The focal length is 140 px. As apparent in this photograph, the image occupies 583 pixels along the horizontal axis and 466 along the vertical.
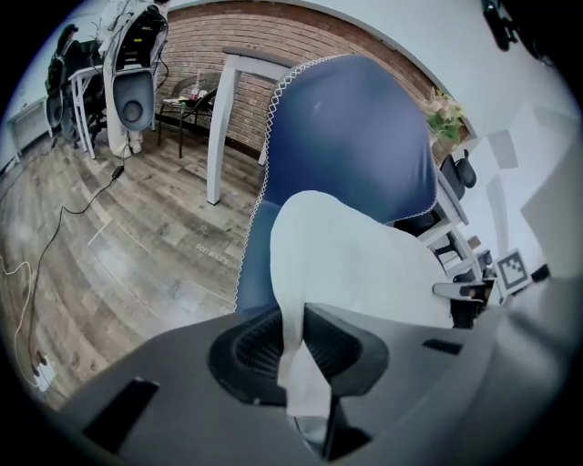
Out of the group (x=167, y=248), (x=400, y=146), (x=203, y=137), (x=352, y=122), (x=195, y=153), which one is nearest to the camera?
(x=352, y=122)

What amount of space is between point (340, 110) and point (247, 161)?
1193 millimetres

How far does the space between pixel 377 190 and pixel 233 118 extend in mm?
1412

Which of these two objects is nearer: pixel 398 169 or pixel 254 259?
pixel 254 259

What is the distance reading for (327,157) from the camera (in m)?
0.239

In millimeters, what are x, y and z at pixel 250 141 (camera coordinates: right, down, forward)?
(-410, -887, 1127)

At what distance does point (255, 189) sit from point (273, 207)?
756mm

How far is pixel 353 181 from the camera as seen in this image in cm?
27.8

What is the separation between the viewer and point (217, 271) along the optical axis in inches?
21.90

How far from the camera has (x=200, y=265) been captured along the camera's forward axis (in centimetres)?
53.6

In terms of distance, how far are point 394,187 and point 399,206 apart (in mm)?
68

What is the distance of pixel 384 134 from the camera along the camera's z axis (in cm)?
21.3

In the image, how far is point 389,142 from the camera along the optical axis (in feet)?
0.731

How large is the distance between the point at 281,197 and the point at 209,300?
1.639 feet

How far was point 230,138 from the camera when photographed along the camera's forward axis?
112.5 cm

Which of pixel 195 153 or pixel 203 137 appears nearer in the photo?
pixel 195 153

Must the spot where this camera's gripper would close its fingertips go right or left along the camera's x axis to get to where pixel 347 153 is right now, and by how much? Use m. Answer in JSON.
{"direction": "right", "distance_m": 0.097}

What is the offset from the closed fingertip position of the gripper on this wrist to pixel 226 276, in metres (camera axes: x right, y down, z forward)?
(-0.305, 0.131, 0.453)

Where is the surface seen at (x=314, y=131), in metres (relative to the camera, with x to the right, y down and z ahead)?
(0.036, -0.176, 0.200)

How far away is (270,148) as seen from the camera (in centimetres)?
21.2

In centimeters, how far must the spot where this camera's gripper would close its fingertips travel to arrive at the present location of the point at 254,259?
13.9

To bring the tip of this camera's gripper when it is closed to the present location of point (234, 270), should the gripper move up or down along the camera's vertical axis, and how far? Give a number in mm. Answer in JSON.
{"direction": "down", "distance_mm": 113}

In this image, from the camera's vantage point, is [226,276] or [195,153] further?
[195,153]

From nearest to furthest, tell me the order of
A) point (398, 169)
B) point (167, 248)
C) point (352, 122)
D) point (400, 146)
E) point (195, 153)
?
point (352, 122), point (400, 146), point (398, 169), point (167, 248), point (195, 153)

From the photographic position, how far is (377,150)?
232 millimetres

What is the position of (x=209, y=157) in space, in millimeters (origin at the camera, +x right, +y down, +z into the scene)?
(-385, -357, 522)

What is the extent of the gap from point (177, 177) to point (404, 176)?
3.852ft
